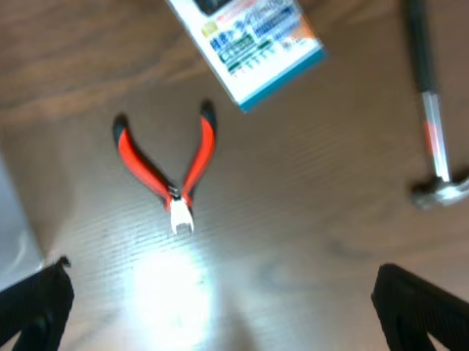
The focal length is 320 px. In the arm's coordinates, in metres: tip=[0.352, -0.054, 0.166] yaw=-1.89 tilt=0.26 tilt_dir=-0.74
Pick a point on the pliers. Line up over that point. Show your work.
Pliers: pixel (176, 196)
Where the gripper would land: (198, 175)
Offset right in the image: about -0.018 m
Offset up in the image: about -0.018 m
Image right, in the arm's axes = (cos(yaw), sin(yaw)) = (cos(-1.89), sin(-1.89)) = (-0.314, -0.949)
Image up, in the arm's axes = (-sin(yaw), cos(yaw)) = (0.949, -0.314)
Move = offset right * image right + offset up * image up = -0.018 * (-0.314, -0.949) + (-0.018) * (0.949, -0.314) = (-0.011, 0.023) m
New position = tip + move = (0.352, -0.054) + (-0.011, 0.023) = (0.341, -0.031) m
Distance to move = sqrt((-0.011)^2 + 0.023^2) = 0.025 m
Lined up already (within 0.02 m)? 0.025 >= 0.02, so no
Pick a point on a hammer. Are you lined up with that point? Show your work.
Hammer: pixel (443, 191)
Where the gripper would land: (198, 175)
Offset right in the image: about 0.219 m
Offset up in the image: about -0.017 m
Image right, in the arm's axes = (cos(yaw), sin(yaw)) = (cos(-1.89), sin(-1.89)) = (-0.314, -0.949)
Image up, in the arm's axes = (-sin(yaw), cos(yaw)) = (0.949, -0.314)
Move = offset right * image right + offset up * image up = 0.219 * (-0.314, -0.949) + (-0.017) * (0.949, -0.314) = (-0.085, -0.202) m
New position = tip + move = (0.352, -0.054) + (-0.085, -0.202) = (0.267, -0.256) m
Distance to move = sqrt((-0.085)^2 + (-0.202)^2) = 0.219 m
Lined up (within 0.02 m)? 0.219 >= 0.02, so no
